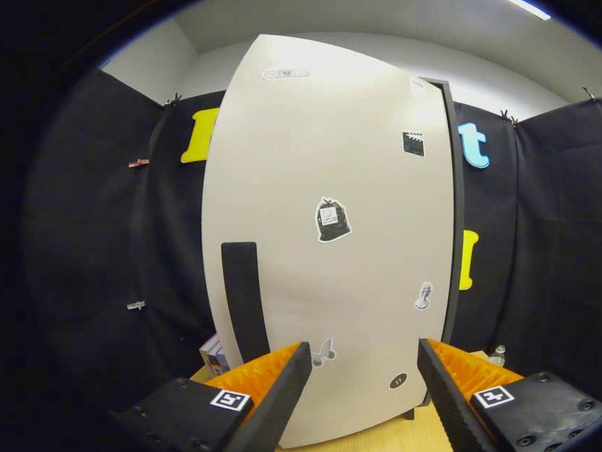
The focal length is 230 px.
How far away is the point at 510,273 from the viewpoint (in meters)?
0.698

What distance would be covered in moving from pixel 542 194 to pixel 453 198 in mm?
787

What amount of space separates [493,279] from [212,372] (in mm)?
1107

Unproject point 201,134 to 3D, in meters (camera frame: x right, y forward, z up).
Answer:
(-0.441, 0.854, 0.433)

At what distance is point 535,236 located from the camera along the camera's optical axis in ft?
1.970

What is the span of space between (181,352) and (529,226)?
161.5 centimetres

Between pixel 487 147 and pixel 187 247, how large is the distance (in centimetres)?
130.0

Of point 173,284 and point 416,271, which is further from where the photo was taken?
point 173,284

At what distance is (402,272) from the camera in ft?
0.872

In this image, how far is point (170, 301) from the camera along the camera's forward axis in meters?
0.785

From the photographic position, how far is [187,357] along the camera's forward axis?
2.534ft

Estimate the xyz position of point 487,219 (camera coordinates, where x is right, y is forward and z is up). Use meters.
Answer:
(0.732, 0.721, 0.047)

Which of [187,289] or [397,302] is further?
[187,289]

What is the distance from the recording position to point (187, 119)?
34.13 inches

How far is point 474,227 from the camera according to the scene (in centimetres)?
73.1

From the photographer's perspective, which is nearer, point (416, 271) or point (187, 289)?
point (416, 271)

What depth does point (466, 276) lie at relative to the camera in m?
0.738
